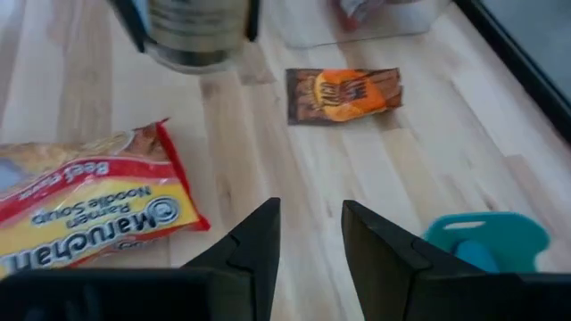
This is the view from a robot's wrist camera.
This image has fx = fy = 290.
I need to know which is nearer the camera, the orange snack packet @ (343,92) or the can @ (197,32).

the can

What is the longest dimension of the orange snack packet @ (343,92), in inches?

4.6 in

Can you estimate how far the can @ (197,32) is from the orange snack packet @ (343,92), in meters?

0.208 m

